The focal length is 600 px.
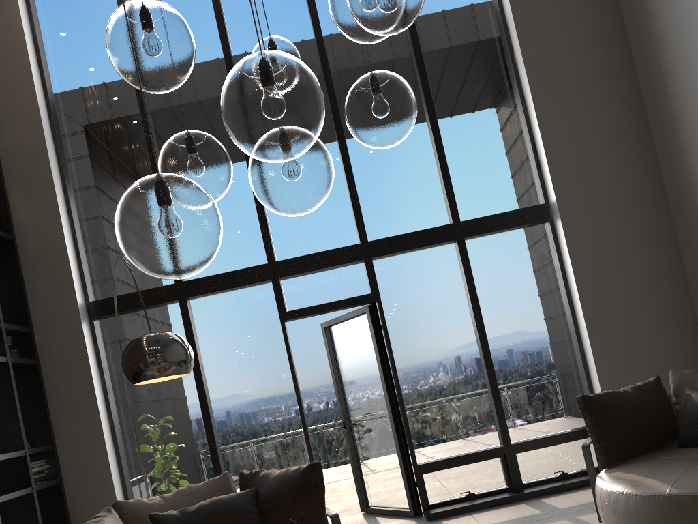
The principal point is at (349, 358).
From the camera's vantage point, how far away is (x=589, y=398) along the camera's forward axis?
3994 mm

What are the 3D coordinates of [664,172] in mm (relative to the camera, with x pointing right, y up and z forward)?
(2747, 1628, 5200)

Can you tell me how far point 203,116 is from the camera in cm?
555

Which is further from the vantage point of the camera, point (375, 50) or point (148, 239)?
point (375, 50)

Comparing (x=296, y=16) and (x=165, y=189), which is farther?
(x=296, y=16)

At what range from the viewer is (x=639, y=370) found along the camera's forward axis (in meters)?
5.17

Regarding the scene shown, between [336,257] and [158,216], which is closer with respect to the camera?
[158,216]

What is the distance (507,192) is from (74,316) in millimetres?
4041

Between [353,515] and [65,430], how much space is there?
2.80 metres

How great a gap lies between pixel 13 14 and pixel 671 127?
5.79 meters

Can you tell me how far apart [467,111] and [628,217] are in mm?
1751

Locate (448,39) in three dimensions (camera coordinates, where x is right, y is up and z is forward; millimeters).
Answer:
(934, 2984, 5582)

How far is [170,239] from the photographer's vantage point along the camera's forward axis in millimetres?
1268

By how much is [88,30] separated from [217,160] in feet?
16.0

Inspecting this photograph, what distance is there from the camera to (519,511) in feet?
15.8

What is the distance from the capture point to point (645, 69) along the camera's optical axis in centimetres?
515

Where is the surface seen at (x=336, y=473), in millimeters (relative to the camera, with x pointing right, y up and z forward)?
(-195, -1770, 9221)

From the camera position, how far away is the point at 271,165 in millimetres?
1559

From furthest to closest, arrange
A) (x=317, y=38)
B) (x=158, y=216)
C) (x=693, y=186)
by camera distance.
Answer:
(x=317, y=38) → (x=693, y=186) → (x=158, y=216)

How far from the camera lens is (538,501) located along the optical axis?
5.01 m

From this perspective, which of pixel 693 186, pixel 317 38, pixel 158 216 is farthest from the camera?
pixel 317 38

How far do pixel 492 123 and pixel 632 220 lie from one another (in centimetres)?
154

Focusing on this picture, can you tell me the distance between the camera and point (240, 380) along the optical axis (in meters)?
5.44
